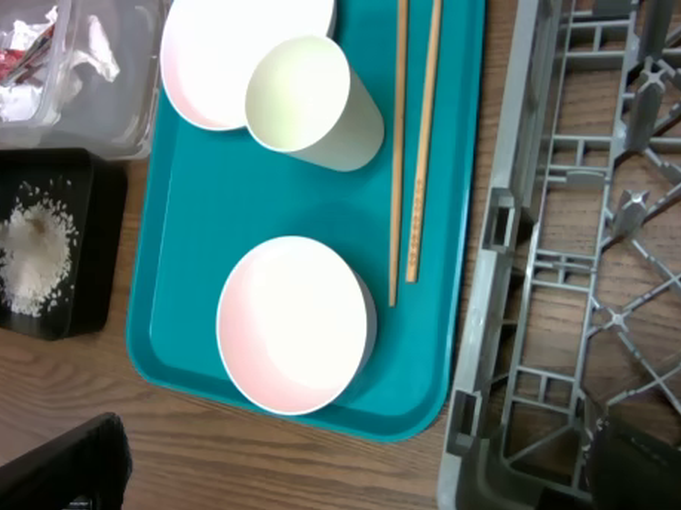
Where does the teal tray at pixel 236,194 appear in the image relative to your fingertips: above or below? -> above
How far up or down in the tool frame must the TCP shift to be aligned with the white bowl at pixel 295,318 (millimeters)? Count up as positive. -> -118
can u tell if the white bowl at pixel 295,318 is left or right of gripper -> left
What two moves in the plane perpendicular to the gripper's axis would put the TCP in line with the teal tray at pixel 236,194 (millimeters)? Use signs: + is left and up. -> [106, -47]
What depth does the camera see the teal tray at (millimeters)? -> 418
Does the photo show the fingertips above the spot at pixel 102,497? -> yes
